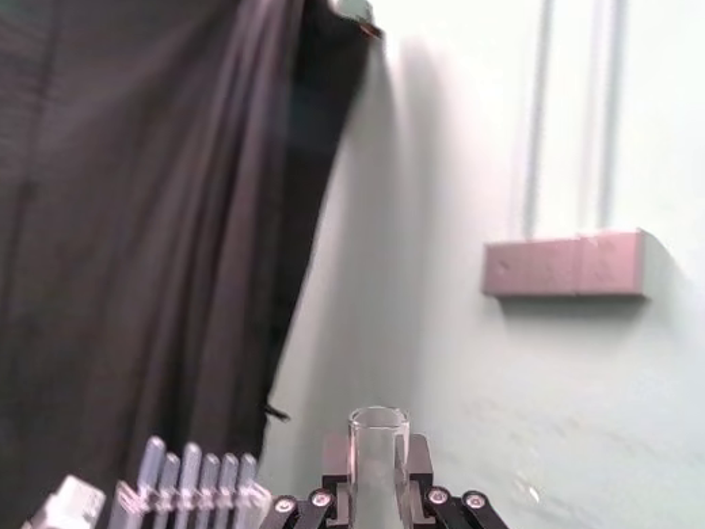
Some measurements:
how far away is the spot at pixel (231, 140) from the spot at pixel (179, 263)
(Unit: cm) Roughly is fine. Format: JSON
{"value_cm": 28}
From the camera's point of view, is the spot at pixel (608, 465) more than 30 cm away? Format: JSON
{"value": true}
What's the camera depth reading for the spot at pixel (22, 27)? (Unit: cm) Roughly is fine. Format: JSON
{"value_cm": 110}
